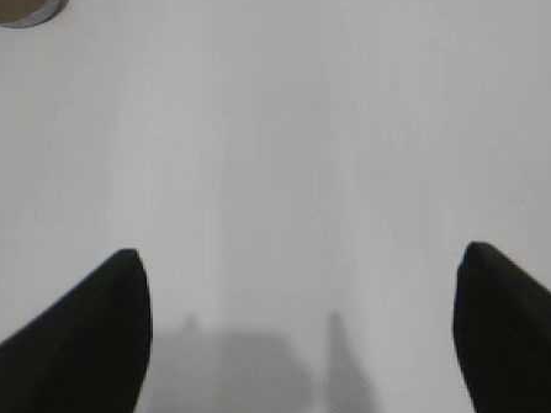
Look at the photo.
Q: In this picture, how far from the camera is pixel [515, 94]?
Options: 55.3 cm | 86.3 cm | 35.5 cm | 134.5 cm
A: 35.5 cm
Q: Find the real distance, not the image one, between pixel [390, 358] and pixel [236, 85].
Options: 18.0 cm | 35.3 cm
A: 18.0 cm
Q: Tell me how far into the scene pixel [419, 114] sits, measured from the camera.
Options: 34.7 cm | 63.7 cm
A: 34.7 cm
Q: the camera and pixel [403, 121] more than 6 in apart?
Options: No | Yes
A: Yes
